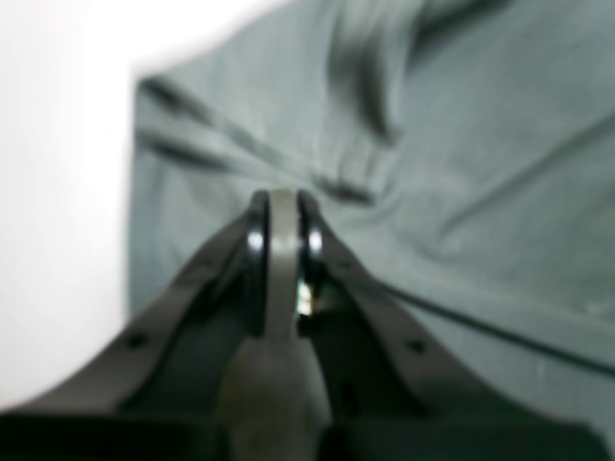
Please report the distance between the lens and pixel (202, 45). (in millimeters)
155 mm.
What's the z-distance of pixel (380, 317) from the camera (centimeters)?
7.1 cm.
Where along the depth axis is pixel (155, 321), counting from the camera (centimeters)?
6.5 cm.
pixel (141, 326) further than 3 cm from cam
Yes.
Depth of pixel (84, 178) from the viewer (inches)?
6.2 in.
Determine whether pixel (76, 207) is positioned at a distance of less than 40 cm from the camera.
Yes.
